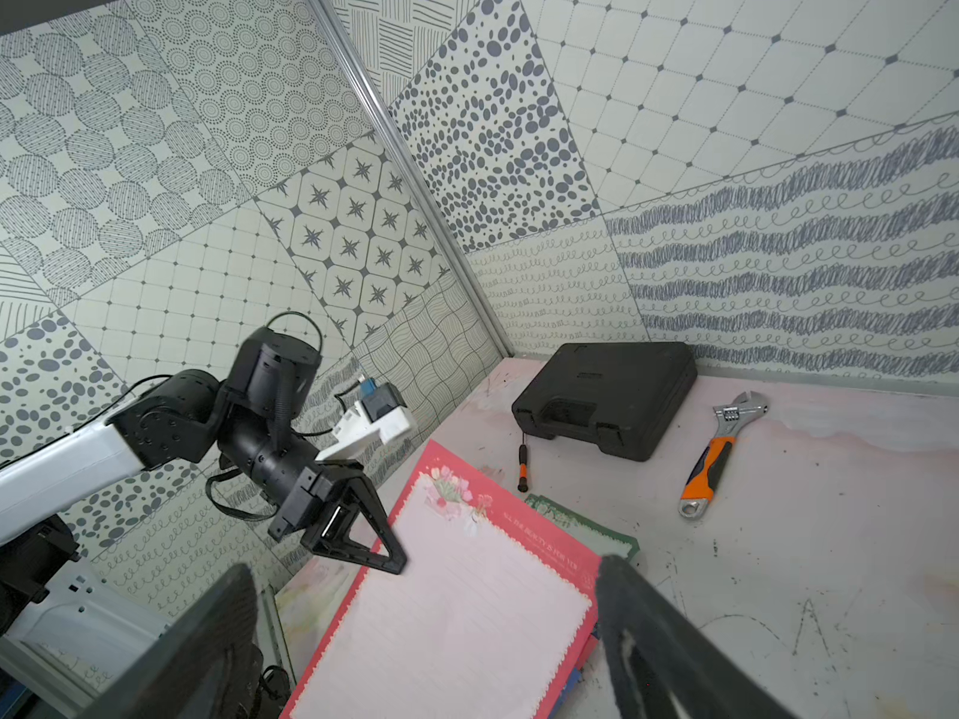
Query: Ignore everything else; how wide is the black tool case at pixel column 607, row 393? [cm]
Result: 22.6
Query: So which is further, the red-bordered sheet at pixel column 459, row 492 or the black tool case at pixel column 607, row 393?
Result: black tool case
